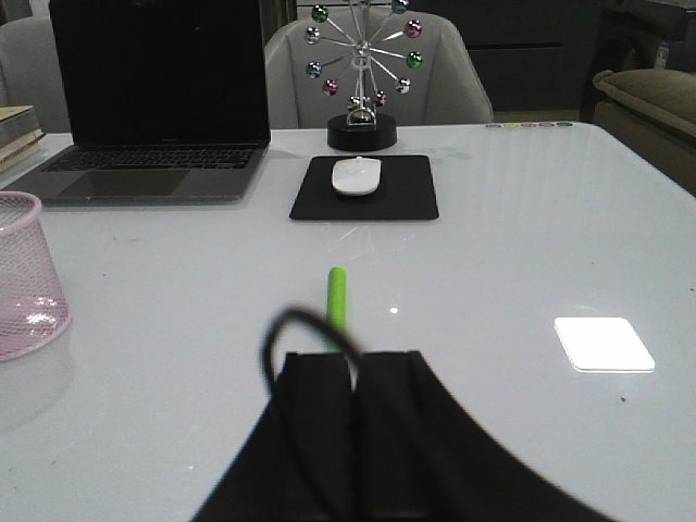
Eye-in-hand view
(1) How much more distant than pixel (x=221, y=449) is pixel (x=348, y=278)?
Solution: 160 mm
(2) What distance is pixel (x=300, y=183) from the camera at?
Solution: 681 mm
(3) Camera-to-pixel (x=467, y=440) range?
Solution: 84 mm
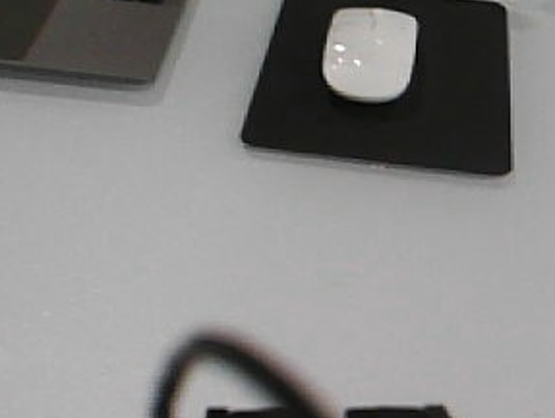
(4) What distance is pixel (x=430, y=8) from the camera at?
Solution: 705 mm
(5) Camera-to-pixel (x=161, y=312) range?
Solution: 471 mm
